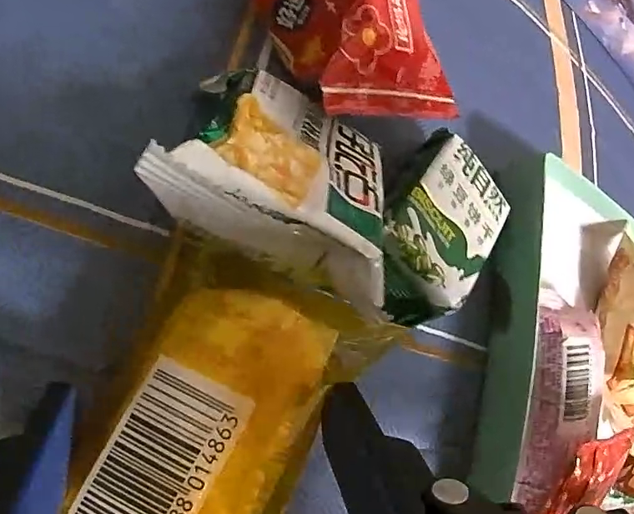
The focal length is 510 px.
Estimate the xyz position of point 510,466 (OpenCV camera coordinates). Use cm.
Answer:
(7.9, 7.9, 17.8)

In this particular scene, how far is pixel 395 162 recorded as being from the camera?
0.652ft

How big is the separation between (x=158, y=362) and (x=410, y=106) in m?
0.11

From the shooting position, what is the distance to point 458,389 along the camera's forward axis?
203 mm

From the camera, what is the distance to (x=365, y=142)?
0.16m

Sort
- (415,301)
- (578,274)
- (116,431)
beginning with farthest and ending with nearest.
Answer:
(578,274), (415,301), (116,431)

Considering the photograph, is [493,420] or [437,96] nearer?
[437,96]

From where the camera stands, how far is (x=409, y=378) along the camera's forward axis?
0.618ft

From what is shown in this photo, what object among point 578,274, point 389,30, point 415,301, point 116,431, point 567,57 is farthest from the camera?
point 567,57

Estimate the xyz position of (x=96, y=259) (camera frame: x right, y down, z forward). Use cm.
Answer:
(-6.0, 0.1, 13.2)

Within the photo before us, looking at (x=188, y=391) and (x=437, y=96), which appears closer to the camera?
(x=188, y=391)

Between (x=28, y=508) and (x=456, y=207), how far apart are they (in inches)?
6.25

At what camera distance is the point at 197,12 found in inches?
6.33

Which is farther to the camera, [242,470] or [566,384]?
[566,384]

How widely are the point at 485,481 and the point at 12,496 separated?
0.587 ft

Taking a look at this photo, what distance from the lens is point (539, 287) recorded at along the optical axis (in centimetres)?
19.3

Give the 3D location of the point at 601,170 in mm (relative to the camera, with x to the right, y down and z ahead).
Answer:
(202, -58, 316)

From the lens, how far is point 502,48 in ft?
0.87

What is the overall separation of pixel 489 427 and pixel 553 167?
0.12m

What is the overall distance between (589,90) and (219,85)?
301 mm

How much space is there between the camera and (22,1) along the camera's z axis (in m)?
0.13

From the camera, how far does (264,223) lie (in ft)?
0.37
